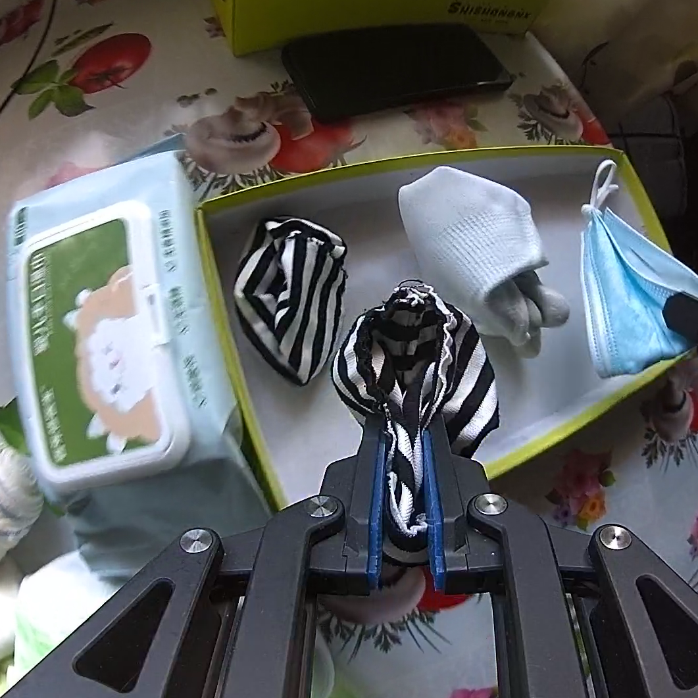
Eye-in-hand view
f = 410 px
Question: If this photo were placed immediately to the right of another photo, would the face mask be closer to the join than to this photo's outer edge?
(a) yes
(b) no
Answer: b

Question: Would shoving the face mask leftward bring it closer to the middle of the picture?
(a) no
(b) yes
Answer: b

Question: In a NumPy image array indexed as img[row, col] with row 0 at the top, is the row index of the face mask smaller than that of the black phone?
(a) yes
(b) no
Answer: b

